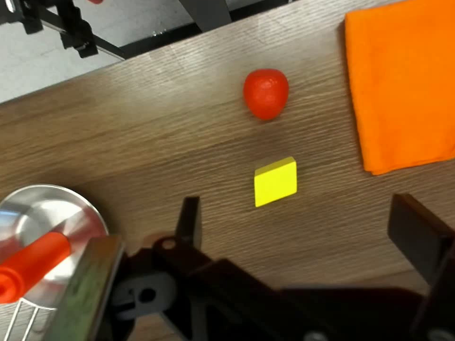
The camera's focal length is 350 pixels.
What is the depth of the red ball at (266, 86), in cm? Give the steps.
True span ≈ 4.7 cm
Endpoints: (266, 68), (266, 120)
Apparent span = 120 - 68 = 52 px
Distance from the camera = focal length × true span / apparent span = 350 × 4.7 / 52 = 31.6 cm
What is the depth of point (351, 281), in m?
0.366
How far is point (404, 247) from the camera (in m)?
0.149
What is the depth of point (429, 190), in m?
0.345
